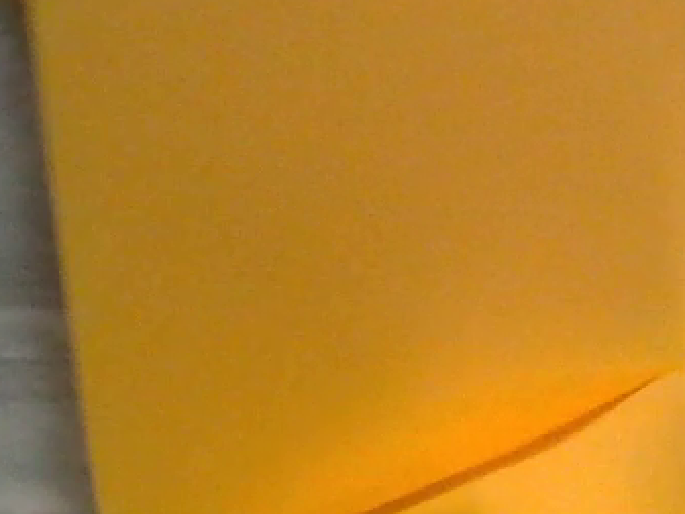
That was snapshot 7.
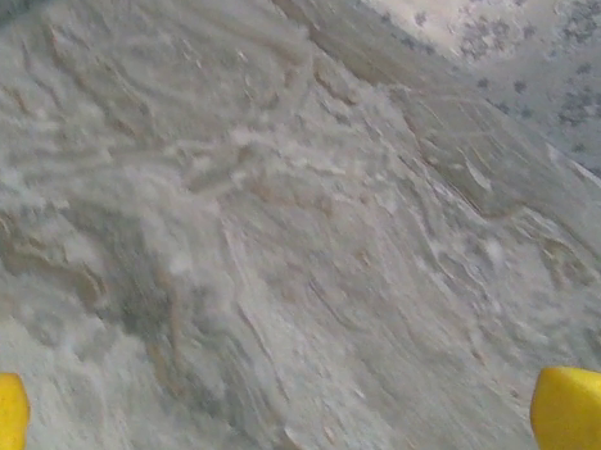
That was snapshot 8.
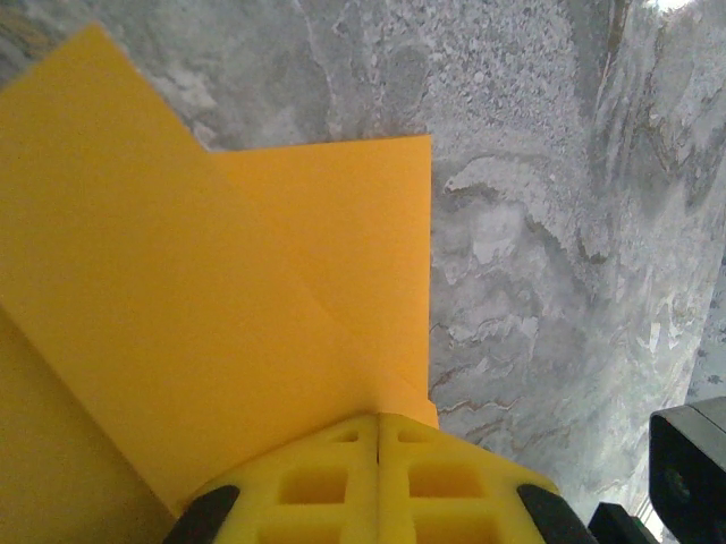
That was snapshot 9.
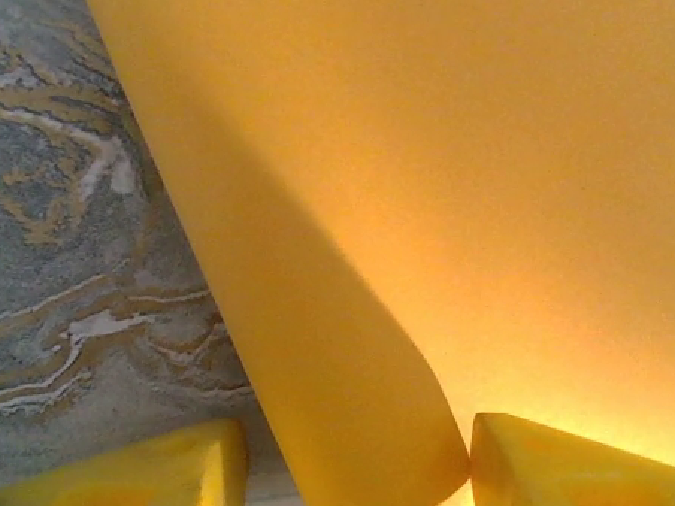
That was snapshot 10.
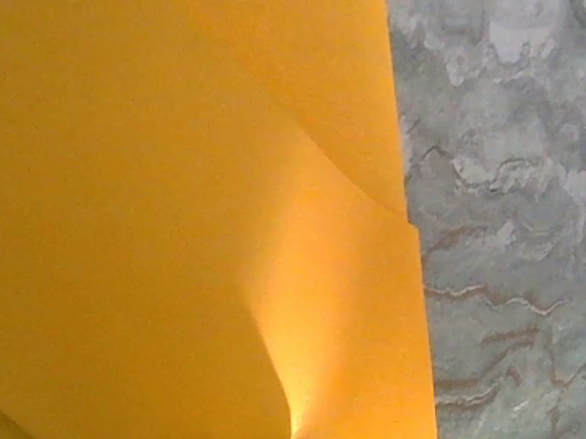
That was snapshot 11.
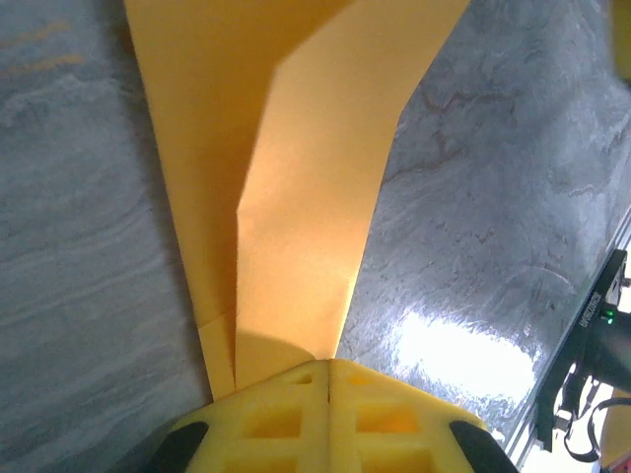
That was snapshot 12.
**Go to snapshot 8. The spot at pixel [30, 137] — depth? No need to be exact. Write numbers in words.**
Two hundred eighty-three millimetres.

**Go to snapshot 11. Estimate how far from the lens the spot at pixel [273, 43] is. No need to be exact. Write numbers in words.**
Seventy-one millimetres.

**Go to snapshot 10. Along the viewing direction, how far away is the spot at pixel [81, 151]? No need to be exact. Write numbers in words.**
Eighty millimetres.

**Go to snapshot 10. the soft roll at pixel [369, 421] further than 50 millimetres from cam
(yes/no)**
Yes.

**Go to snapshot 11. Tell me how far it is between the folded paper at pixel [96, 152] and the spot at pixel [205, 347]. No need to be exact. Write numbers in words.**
Twenty-seven millimetres.

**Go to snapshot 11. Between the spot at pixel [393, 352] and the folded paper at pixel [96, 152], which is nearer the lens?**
The folded paper at pixel [96, 152].

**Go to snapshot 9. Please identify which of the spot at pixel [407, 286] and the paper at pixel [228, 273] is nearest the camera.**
The paper at pixel [228, 273].

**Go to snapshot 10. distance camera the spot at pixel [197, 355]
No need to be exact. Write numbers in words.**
Ninety millimetres.

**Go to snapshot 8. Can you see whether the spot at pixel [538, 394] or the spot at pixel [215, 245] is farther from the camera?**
The spot at pixel [215, 245].

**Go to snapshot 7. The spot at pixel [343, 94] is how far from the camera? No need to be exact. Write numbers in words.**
Seventy millimetres.

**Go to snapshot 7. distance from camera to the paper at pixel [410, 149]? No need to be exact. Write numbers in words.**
Seventy-four millimetres.

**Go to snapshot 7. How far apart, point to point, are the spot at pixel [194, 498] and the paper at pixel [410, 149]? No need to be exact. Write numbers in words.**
Thirty-seven millimetres.

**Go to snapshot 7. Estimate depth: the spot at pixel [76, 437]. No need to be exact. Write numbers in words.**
Seventy-six millimetres.

